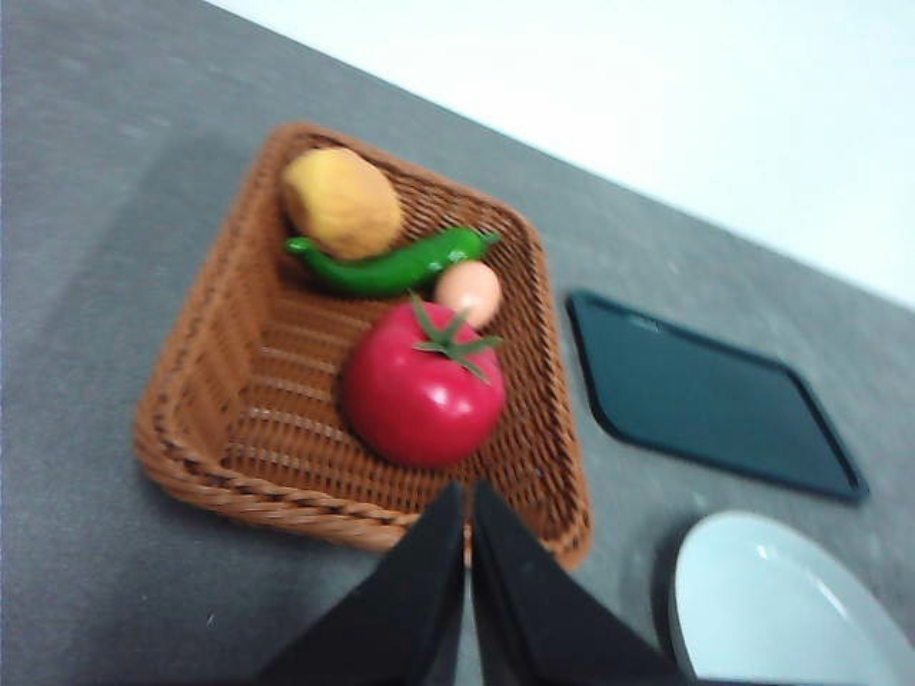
If this photo were flipped vertically, which side would the wicker basket at column 243, row 436 be on, right or left?

Left

If a curtain were drawn across the photo starting from the right edge, would the wicker basket at column 243, row 436 be hidden before the centre is?

No

